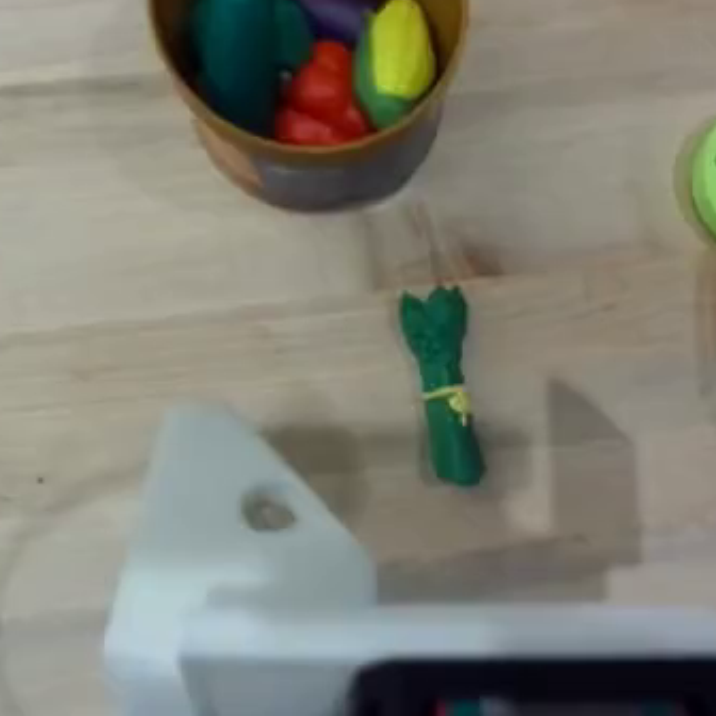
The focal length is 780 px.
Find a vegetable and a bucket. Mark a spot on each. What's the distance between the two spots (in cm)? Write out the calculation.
Vegetable: pixel (440, 384), depth: about 40.4 cm
Bucket: pixel (307, 56), depth: about 39.6 cm
Offset across the image: about 18.1 cm
Depth offset = 40.4 - 39.6 = 0.8 cm
Distance = sqrt(offset across the image^2 + depth offset^2) = sqrt(18.1^2 + 0.8^2) = 18.1 cm
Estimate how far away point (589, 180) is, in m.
0.469
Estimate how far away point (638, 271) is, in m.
0.451
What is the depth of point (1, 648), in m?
0.368
